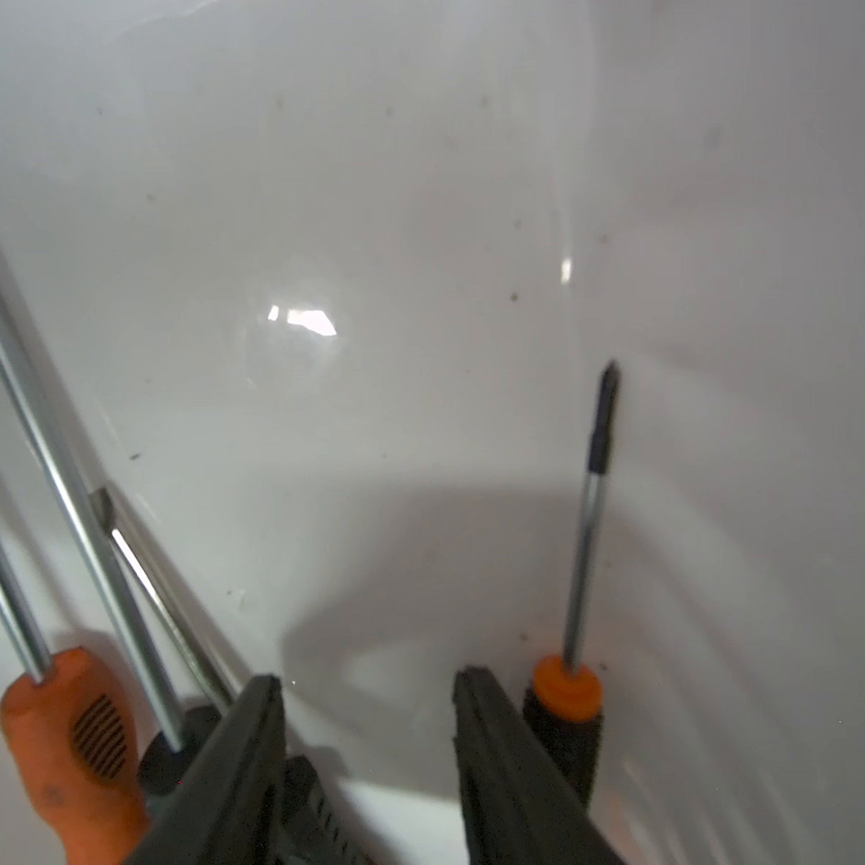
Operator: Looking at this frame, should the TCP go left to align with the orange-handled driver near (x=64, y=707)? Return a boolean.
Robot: True
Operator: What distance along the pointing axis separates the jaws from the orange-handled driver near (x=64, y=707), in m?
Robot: 0.005 m.
